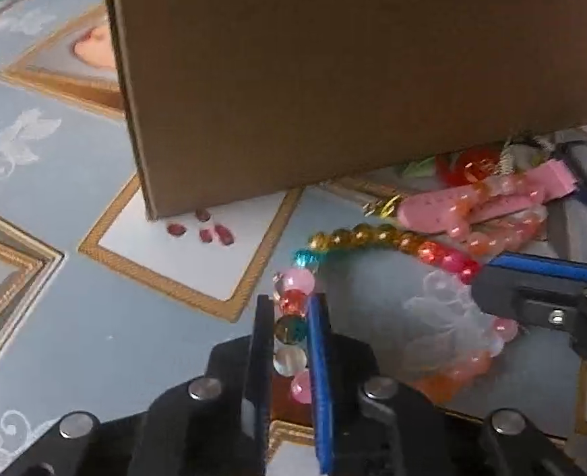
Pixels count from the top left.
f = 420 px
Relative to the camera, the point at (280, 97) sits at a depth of 12.7 cm.
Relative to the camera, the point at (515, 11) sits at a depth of 12.4 cm.
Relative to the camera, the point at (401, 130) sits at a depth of 16.6 cm.
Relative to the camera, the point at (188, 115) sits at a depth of 11.9 cm.
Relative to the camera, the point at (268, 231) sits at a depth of 16.1 cm.
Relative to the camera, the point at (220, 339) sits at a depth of 13.5 cm.
